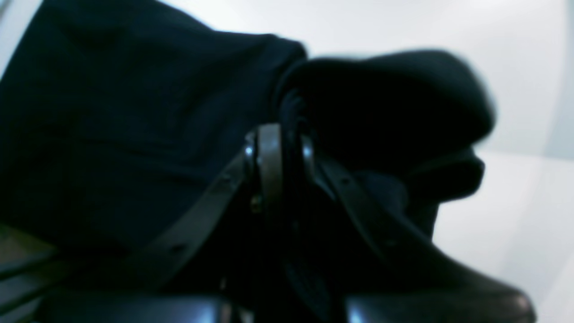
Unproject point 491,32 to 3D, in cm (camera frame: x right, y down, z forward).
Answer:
(22.2, -14.0, 26.4)

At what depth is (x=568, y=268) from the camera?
253 mm

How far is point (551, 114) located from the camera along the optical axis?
0.268 m

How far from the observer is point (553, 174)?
26.1cm

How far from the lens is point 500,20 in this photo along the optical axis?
10.57 inches

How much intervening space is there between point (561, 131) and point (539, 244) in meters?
0.129

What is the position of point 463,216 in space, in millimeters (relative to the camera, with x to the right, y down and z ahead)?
(171, 53, 237)

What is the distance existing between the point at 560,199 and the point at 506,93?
12.9 cm

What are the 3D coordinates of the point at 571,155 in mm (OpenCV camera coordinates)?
(317, -7, 268)

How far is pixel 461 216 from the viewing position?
0.777 feet

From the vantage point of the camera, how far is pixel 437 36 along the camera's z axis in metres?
0.251

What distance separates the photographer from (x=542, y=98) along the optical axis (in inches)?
10.55

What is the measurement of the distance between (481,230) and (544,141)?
12.8 cm

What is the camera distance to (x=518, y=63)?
0.876ft

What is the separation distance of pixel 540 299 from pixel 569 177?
5.31 inches

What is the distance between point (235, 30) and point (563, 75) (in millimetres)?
371

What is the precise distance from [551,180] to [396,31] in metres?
0.232

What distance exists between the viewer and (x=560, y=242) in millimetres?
254
